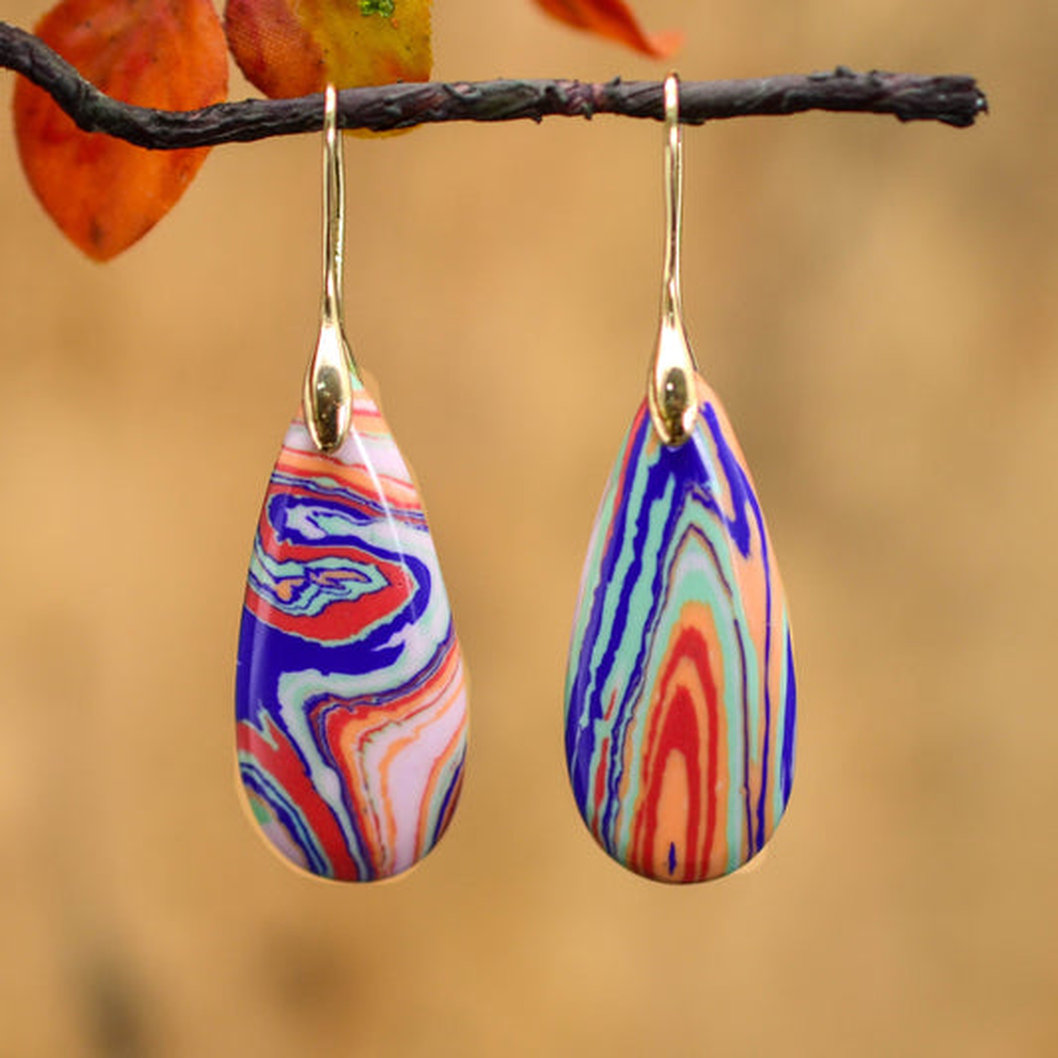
<question>Determine whether the earring near x=679, y=624 is positioned at a distance of less than 250 millimetres from the camera. Write 1 for yes and 0 for no.</question>
<answer>1</answer>
<question>Depth of the spot at x=741, y=852 from the viewer in millimetres? Reply in plain English.</question>
<answer>The depth is 132 millimetres.</answer>
<question>please estimate depth for the gold metal loop near x=671, y=332
(in millimetres) Reply in plain English.</question>
<answer>The camera is 128 millimetres from the gold metal loop near x=671, y=332.</answer>
<question>Check whether the distance from the camera to the spot at x=306, y=62 exceeds 230 millimetres. Write 1 for yes and 0 for no.</question>
<answer>0</answer>
